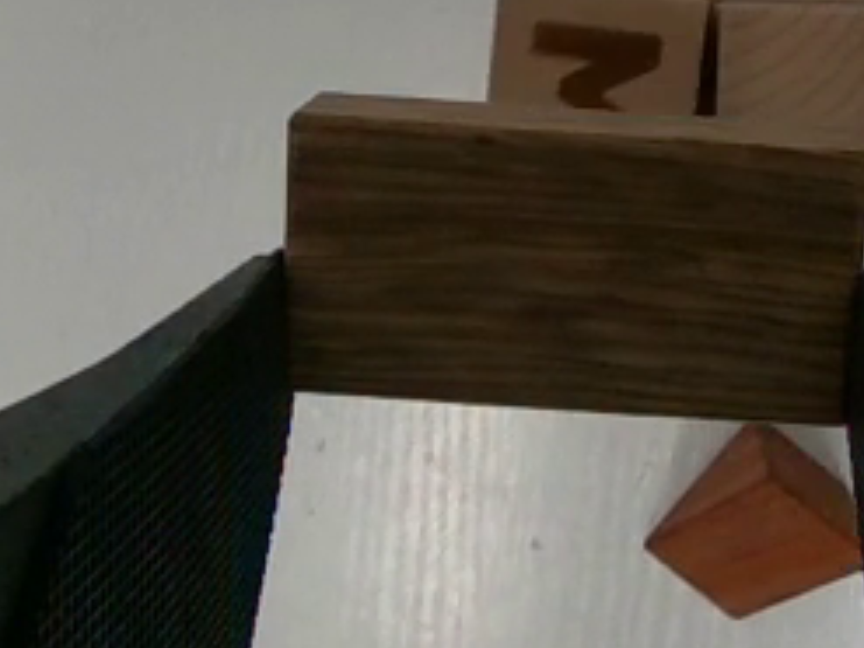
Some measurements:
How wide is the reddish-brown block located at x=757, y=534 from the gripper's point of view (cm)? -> The width of the reddish-brown block located at x=757, y=534 is 3.4 centimetres.
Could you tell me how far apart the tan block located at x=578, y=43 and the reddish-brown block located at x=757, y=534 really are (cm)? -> Between the tan block located at x=578, y=43 and the reddish-brown block located at x=757, y=534, the distance is 14.5 centimetres.
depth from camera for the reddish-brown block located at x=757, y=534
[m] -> Seen from the camera, the reddish-brown block located at x=757, y=534 lies at a depth of 0.294 metres.
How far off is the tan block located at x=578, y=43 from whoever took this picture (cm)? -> Measured from the camera, the tan block located at x=578, y=43 is 19.4 centimetres away.
